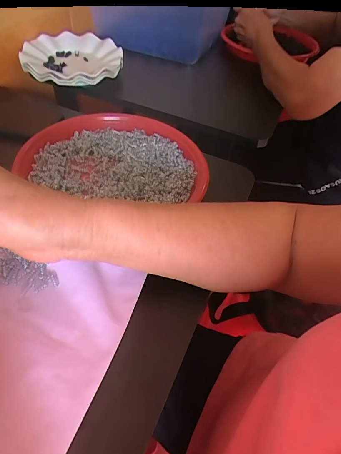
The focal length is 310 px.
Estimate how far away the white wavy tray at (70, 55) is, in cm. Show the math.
Edge pixels: (18, 58), (123, 58)
Real span ≈ 19.8 cm
Span in pixels = 123 − 18 = 105 px
Depth = focal length × real span / span in pixels = 310 × 19.8 / 105 = 58.5 cm
